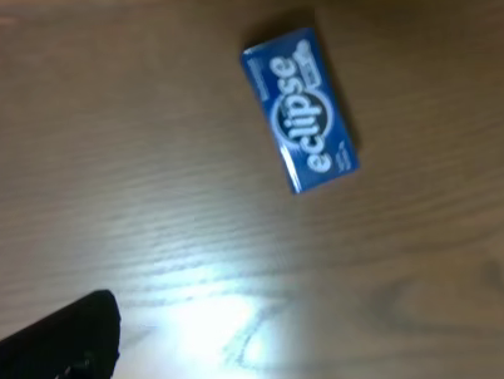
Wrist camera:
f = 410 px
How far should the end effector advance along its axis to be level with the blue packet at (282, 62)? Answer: 13.1 centimetres
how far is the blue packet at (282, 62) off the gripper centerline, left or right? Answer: Left: 1.5 centimetres
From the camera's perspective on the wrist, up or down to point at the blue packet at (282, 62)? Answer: Up
